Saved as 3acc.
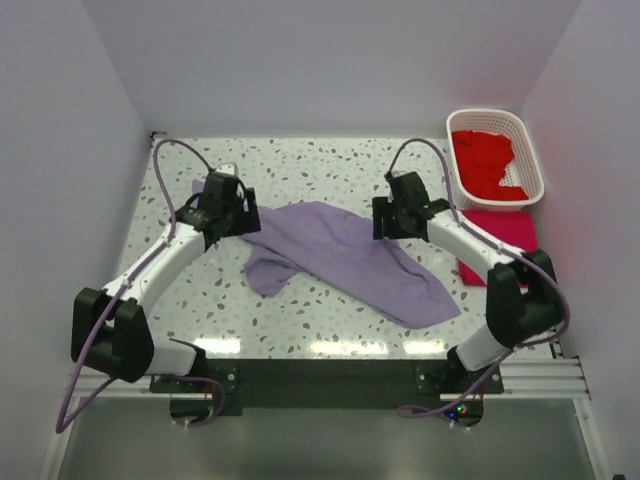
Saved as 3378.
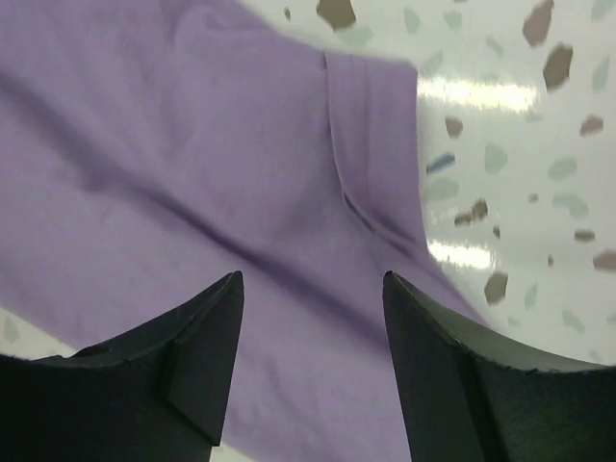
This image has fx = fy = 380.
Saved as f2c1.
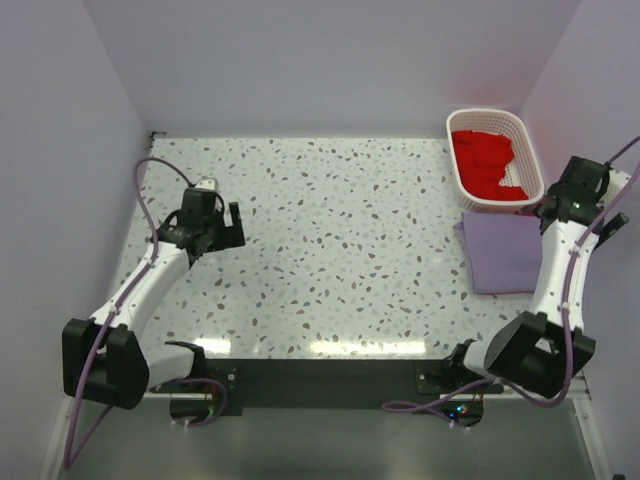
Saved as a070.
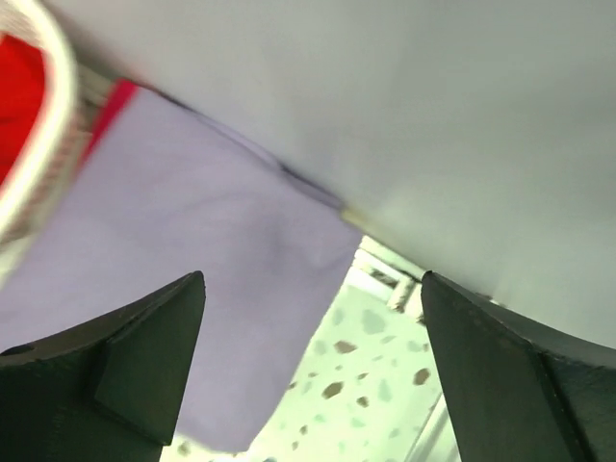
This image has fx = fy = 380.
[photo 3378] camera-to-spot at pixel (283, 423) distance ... 10.6 in
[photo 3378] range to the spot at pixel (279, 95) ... 8.1 in
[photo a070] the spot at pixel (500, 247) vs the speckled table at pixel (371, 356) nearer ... The spot at pixel (500, 247)
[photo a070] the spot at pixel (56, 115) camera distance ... 9.2 in
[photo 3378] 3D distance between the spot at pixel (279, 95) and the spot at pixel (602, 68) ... 6.3 in
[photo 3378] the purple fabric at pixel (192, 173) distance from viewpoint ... 8.9 in
